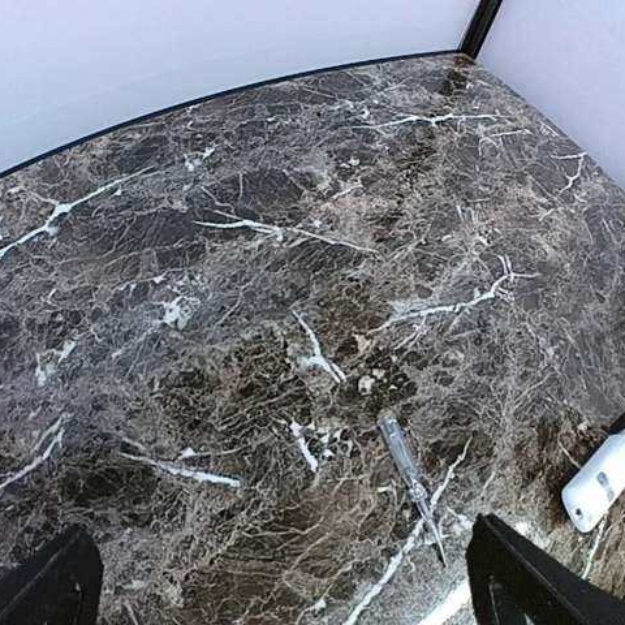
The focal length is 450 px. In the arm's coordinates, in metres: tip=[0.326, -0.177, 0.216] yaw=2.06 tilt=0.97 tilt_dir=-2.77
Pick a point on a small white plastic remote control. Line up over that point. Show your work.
Small white plastic remote control: pixel (589, 495)
Going straight down, the gripper lands at: (237, 554)
Offset right in the picture ~ 0.271 m
Offset up in the picture ~ 0.013 m
Picture right, in the arm's axes = (cos(yaw), sin(yaw)) = (cos(2.06), sin(2.06)) = (-0.470, 0.883)
Picture up, in the arm's axes = (-sin(yaw), cos(yaw)) = (-0.883, -0.470)
Move = offset right * picture right + offset up * picture up = 0.271 * (-0.470, 0.883) + 0.013 * (-0.883, -0.470) = (-0.139, 0.233) m
Target = tip + move = (0.326, -0.177) + (-0.139, 0.233) = (0.187, 0.056) m
Length of the move = sqrt((-0.139)**2 + 0.233**2) = 0.271 m
Lined up to begin with (within 0.02 m)? 0.271 >= 0.02, so no
